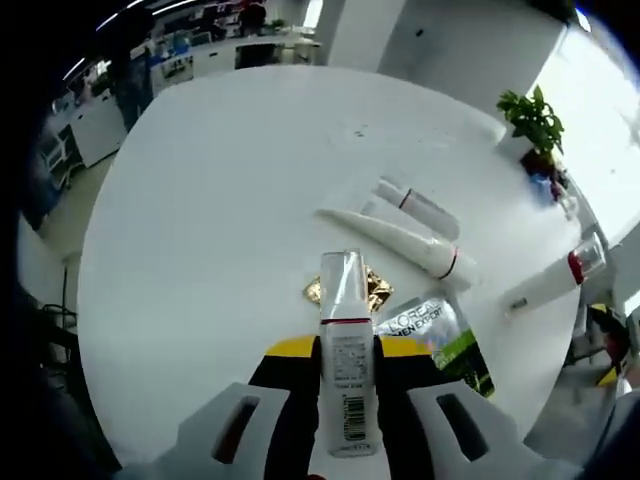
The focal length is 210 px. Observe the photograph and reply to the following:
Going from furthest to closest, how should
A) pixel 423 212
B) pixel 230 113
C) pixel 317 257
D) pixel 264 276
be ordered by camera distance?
pixel 230 113 → pixel 423 212 → pixel 317 257 → pixel 264 276

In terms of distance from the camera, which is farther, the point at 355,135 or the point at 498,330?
the point at 355,135

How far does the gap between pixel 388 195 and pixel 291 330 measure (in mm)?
181

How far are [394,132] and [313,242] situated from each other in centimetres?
31.5

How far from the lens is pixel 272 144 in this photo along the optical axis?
0.901 ft

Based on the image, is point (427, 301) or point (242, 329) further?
point (427, 301)

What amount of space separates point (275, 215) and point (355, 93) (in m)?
0.472

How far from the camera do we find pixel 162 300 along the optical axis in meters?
0.140

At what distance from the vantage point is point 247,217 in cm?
20.6

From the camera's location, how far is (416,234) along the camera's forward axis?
21.6 centimetres

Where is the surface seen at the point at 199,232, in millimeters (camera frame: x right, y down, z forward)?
(-146, -15, 184)

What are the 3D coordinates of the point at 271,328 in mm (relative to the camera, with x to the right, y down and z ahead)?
(-57, 68, 160)

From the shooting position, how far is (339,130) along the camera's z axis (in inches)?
13.00

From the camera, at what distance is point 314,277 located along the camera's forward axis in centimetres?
19.1

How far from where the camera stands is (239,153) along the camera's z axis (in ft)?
0.827

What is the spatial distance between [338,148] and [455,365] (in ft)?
1.070

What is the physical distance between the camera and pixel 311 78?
0.487 m

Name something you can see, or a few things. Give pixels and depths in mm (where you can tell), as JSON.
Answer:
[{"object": "gold wrapper", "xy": [375, 291], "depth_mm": 198}, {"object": "potted plant", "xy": [532, 125]}, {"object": "long white tube", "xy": [400, 242], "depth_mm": 214}, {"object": "flat green-and-grey sachet", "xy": [440, 335], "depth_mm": 185}, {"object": "counter", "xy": [200, 250], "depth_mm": 175}]
